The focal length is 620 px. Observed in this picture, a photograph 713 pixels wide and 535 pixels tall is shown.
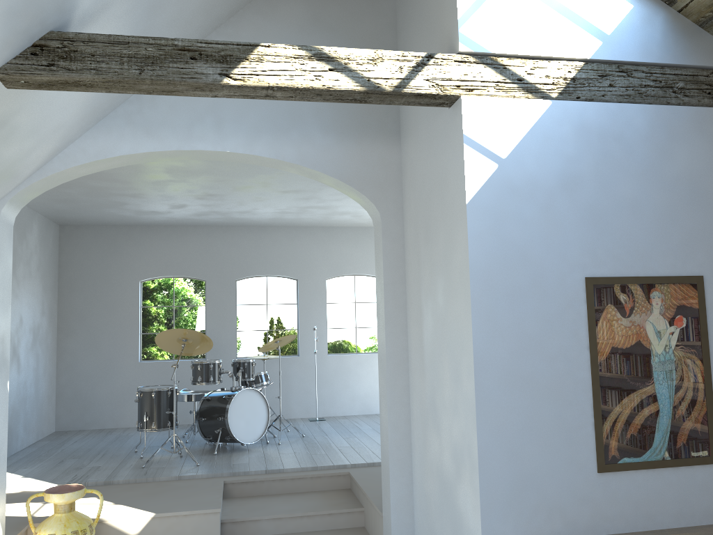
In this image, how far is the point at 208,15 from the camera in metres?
4.18

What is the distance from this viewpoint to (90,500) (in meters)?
5.14

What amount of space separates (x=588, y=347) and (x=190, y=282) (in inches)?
279

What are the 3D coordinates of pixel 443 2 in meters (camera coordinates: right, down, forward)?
(0.52, -1.56, 3.65)

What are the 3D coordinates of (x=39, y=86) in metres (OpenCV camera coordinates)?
(-1.60, -0.91, 3.12)

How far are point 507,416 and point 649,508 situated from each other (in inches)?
37.2

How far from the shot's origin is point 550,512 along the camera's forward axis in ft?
10.6

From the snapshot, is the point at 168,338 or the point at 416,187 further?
the point at 168,338

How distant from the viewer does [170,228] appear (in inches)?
365

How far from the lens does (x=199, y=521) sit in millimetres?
4769

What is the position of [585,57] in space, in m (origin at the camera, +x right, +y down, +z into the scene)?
(1.31, -1.20, 3.54)

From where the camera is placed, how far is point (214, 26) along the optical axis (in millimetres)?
4403

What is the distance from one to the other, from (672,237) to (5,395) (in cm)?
432

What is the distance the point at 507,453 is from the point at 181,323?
6953 millimetres

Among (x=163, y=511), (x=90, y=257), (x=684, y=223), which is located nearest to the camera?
(x=684, y=223)

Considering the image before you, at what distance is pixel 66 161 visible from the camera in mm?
4168

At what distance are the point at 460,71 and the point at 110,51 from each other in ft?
5.99

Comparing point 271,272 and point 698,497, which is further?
point 271,272

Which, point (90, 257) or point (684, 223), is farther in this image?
point (90, 257)

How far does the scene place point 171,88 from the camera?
10.5 feet

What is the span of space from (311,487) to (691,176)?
418cm

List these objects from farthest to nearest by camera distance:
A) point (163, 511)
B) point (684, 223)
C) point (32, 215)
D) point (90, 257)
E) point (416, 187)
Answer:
point (90, 257) > point (32, 215) > point (163, 511) > point (416, 187) > point (684, 223)

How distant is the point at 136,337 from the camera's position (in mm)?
9029
